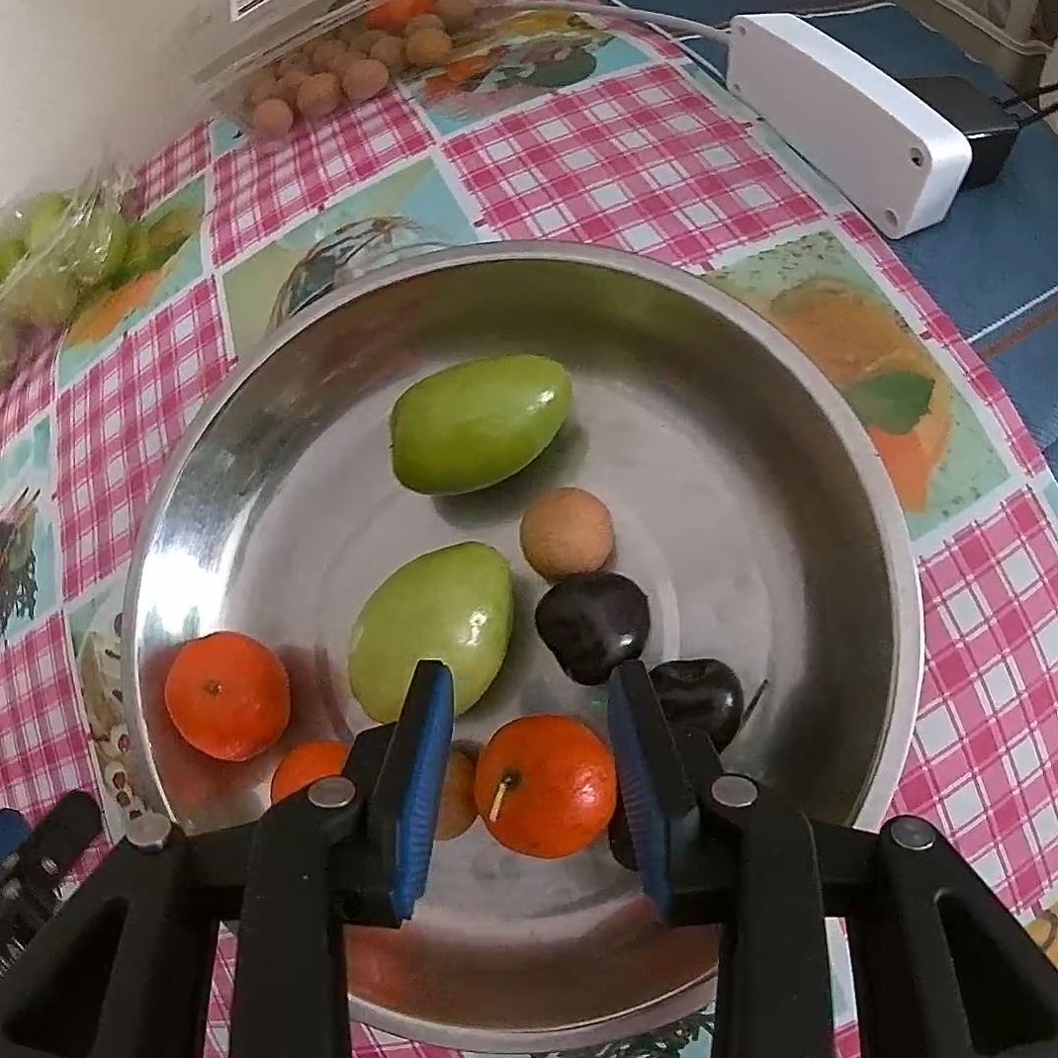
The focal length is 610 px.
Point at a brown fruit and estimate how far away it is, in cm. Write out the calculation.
Pixel: (569, 537)
Edges: (520, 544), (611, 521)
Apparent span = √((611 - 520)² + (544 - 521)²) = 94 px
Physical span ≈ 2.5 cm
Depth = focal length · physical span / apparent span = 610 · 2.5 / 94 = 16.2 cm
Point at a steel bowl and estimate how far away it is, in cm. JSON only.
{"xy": [750, 497], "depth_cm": 16.2}
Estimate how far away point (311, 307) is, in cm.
18.1
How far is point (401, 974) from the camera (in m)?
0.130
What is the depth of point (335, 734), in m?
0.173
